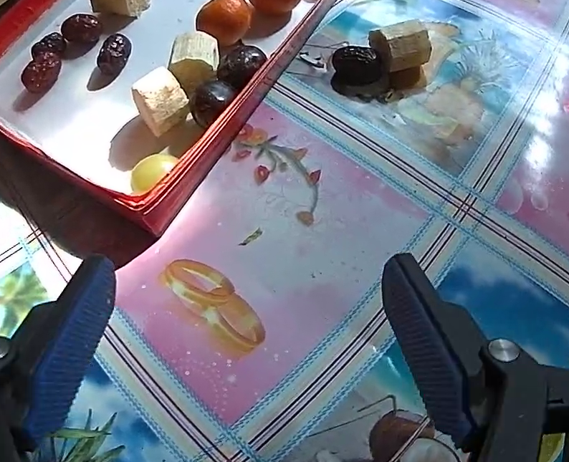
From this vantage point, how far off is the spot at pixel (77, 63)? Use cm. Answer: I'd estimate 25.3 cm.
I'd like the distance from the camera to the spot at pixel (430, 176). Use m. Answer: Approximately 0.205 m.
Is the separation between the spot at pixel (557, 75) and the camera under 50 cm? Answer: yes
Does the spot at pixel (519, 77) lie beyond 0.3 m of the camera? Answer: no
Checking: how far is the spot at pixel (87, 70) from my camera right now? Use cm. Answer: It's about 24.9 cm away.
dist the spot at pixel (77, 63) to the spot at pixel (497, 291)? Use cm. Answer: roughly 27.9 cm
